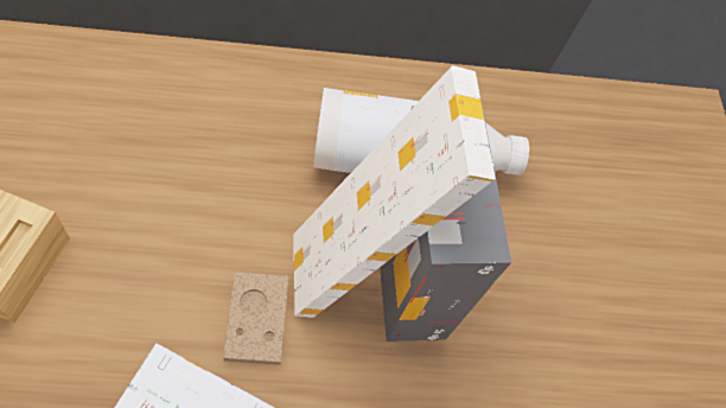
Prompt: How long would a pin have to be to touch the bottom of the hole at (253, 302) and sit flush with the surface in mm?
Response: 4

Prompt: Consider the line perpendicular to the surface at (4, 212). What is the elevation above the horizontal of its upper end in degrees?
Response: 90

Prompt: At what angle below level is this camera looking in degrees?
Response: 63

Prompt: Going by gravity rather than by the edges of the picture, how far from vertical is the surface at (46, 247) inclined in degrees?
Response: 0

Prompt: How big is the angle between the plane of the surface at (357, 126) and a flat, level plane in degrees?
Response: 23

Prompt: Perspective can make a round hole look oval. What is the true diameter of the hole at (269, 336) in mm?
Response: 7

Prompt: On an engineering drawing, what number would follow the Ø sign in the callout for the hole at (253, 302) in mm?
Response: 20

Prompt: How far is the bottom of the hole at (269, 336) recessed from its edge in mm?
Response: 4

